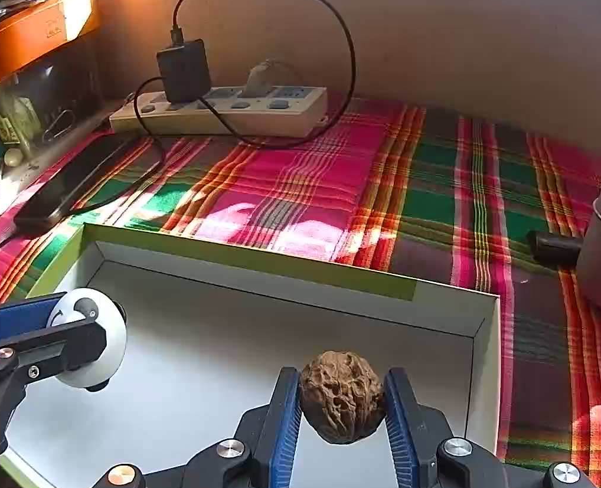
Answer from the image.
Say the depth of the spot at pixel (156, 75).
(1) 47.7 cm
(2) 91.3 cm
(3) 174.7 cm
(1) 47.7 cm
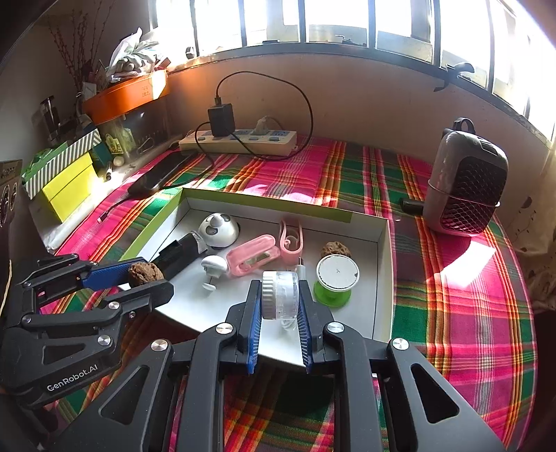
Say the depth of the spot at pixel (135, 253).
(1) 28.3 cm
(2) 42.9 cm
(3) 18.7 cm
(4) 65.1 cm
(3) 18.7 cm
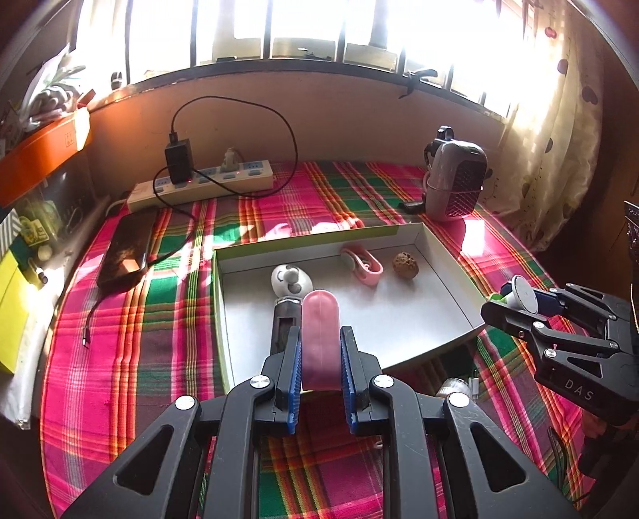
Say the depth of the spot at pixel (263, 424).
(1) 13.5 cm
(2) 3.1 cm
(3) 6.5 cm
(3) 6.5 cm
